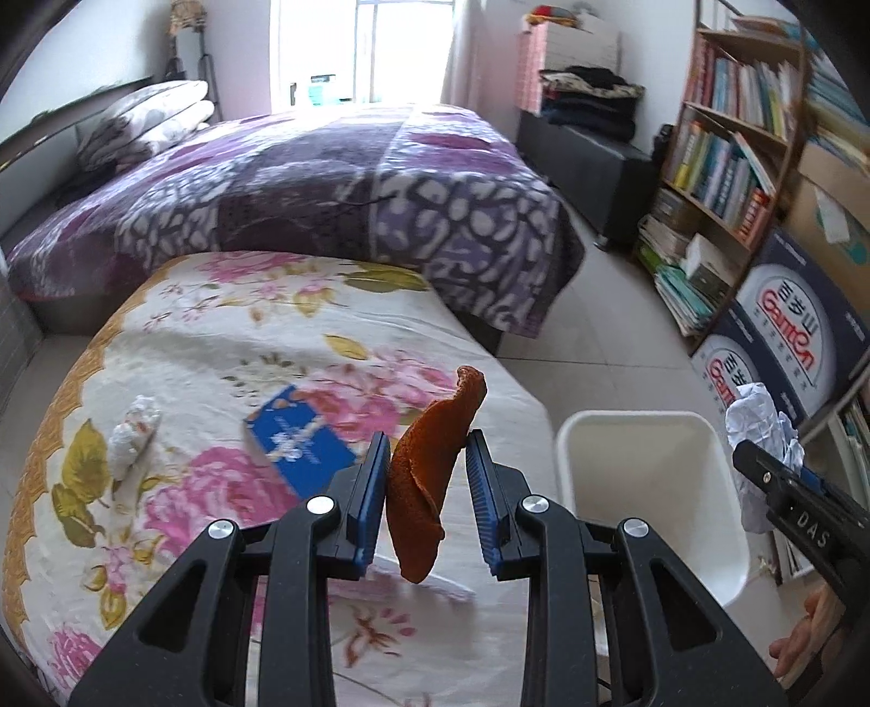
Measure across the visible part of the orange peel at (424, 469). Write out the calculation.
True size: about 2.2 cm
Edge pixels: (390, 460), (451, 477)
Size in the image = sqrt((451 - 390)^2 + (477 - 460)^2) = 63 px
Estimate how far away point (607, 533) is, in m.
0.068
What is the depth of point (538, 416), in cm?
29.1
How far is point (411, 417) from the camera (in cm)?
28.0
